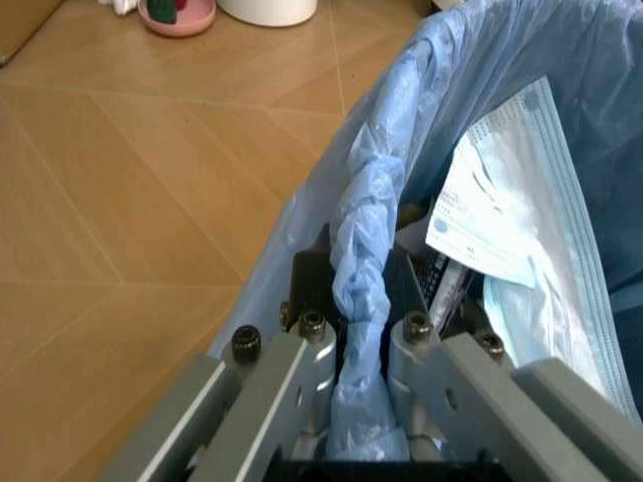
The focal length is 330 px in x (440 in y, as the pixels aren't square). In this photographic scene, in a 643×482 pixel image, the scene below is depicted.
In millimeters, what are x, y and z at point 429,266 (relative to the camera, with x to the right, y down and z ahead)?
(62, 11, 189)

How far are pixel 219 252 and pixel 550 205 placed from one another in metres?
0.50

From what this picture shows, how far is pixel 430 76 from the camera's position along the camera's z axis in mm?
140

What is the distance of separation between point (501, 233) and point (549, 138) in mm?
44

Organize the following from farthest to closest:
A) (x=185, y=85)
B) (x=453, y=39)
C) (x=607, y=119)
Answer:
(x=185, y=85)
(x=607, y=119)
(x=453, y=39)

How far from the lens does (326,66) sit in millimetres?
935

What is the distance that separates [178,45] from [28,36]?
0.35m

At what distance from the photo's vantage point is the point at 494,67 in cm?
16.3

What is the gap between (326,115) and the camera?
816 millimetres

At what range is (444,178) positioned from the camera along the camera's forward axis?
18.6cm

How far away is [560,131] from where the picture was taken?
6.72 inches

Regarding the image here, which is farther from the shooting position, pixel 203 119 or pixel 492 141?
pixel 203 119

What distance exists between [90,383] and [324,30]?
0.94 m

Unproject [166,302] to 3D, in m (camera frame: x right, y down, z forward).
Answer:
(-0.246, 0.073, 0.515)

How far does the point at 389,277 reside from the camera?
0.11m

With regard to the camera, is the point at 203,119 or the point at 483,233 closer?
the point at 483,233

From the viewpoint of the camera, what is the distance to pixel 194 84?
0.81 metres

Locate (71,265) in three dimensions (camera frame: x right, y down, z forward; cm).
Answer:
(-40.7, 3.0, 52.3)

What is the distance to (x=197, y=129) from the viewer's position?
0.73 m

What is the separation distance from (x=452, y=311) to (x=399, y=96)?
0.11 metres

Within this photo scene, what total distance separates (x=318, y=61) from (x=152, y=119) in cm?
46.6

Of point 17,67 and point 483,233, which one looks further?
point 17,67

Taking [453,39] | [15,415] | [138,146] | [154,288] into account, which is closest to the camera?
[453,39]
